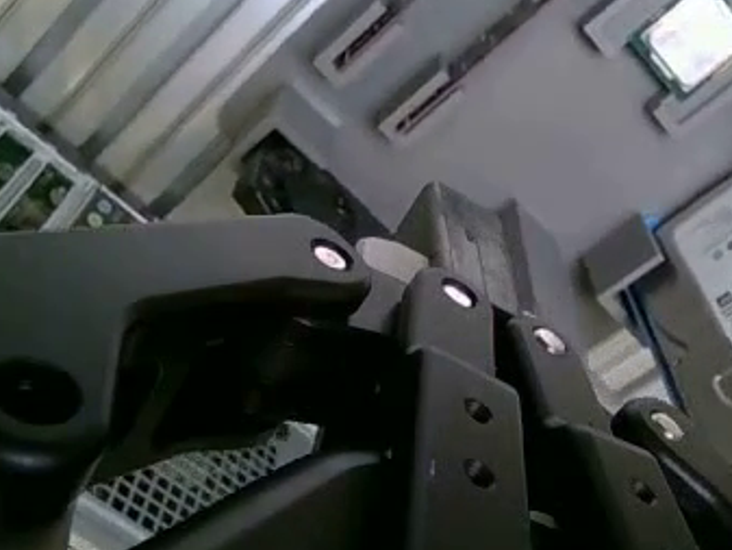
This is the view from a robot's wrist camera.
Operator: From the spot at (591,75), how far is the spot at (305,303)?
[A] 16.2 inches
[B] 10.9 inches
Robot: [B] 10.9 inches
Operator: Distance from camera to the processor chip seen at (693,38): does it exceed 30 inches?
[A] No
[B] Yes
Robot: [A] No
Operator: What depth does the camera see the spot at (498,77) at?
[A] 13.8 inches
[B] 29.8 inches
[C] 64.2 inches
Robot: [A] 13.8 inches
